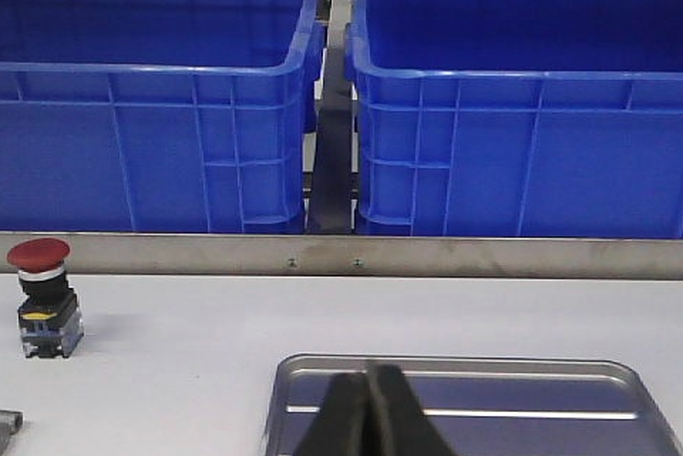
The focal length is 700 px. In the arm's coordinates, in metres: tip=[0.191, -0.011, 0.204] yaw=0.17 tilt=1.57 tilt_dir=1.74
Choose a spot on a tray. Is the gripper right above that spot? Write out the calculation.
Tray: pixel (568, 441)
Spot straight below the gripper: below the picture
Gap right in the picture ≈ 0.123 m
Gap up in the picture ≈ 0.245 m
Picture right, in the arm's axes = (cos(yaw), sin(yaw)) = (cos(0.17), sin(0.17)) = (0.986, 0.169)
Picture up, in the arm's axes = (-sin(yaw), cos(yaw)) = (-0.169, 0.986)
Move = gap right * picture right + gap up * picture up = 0.123 * (0.986, 0.169) + 0.245 * (-0.169, 0.986) = (0.080, 0.262) m
Goal = tip + move = (0.191, -0.011) + (0.080, 0.262) = (0.271, 0.251) m
Length of the move = sqrt(0.080^2 + 0.262^2) = 0.274 m
Lined up (within 0.02 m)? 0.274 >= 0.02, so no
